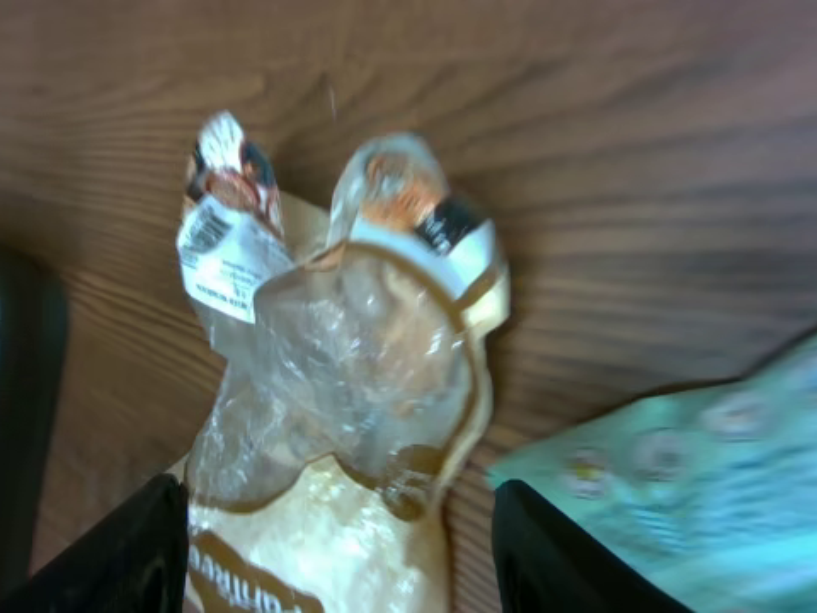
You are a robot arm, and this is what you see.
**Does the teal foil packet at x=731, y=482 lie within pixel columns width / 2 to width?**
yes

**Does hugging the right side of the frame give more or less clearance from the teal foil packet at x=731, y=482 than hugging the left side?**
less

